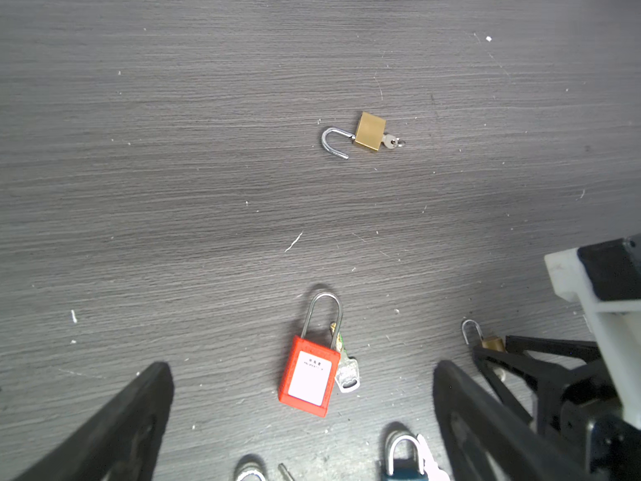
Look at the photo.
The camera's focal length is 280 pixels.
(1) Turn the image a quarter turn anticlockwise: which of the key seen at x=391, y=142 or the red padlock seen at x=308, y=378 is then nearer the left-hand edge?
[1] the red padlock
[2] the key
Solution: 2
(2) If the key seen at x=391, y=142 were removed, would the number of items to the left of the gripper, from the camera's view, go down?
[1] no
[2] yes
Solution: 1
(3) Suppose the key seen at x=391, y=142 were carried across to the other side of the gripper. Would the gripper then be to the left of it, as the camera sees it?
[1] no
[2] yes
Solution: 1
